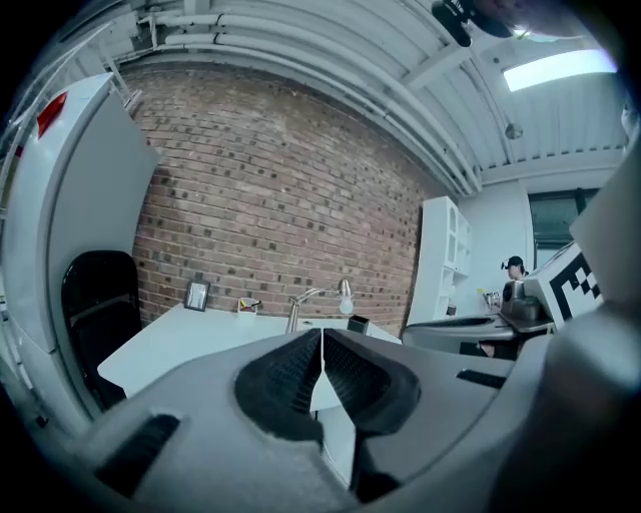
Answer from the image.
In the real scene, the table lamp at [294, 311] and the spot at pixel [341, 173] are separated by 96.9 centimetres, point to point.
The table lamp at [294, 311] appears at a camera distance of 40.7 centimetres.
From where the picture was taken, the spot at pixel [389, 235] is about 119.5 centimetres away.
